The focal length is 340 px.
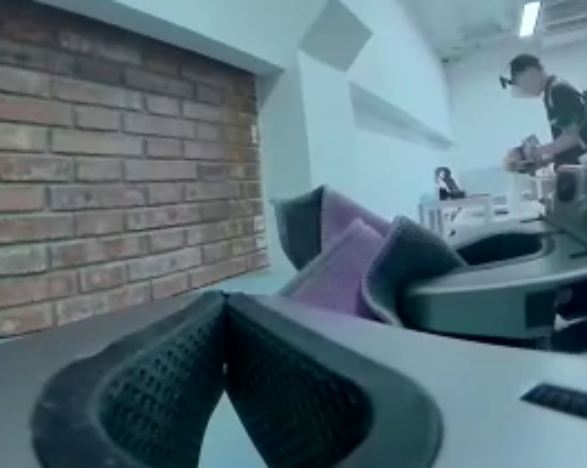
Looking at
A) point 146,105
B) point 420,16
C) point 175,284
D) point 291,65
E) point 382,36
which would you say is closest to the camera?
point 146,105

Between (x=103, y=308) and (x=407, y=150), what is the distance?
9.480 feet

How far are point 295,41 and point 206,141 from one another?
1.554 ft

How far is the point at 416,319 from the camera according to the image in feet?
0.57

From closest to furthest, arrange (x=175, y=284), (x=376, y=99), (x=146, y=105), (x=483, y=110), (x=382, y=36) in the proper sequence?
(x=146, y=105), (x=175, y=284), (x=376, y=99), (x=382, y=36), (x=483, y=110)

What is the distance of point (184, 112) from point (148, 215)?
0.31 metres

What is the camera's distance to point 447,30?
4100 millimetres

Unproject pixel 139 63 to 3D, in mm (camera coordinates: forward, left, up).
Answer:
(710, 386, 422)

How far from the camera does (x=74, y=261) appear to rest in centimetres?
62.3

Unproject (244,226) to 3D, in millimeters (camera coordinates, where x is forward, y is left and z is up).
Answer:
(1093, 156, 22)

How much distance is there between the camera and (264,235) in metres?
1.18

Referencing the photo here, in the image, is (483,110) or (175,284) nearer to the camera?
(175,284)

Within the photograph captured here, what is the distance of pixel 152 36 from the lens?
2.226 ft

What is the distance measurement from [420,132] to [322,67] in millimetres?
2441

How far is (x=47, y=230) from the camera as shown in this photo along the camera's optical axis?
1.859 feet

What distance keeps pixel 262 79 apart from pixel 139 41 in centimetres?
50.4

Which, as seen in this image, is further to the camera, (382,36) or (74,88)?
(382,36)

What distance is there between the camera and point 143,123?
74.1cm

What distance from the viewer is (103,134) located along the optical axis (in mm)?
652

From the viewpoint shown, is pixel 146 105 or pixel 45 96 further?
pixel 146 105

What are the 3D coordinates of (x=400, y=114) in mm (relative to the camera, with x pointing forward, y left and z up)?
(2428, -831, 851)

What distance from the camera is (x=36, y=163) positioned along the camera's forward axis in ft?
1.74

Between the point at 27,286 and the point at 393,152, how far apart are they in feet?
8.57
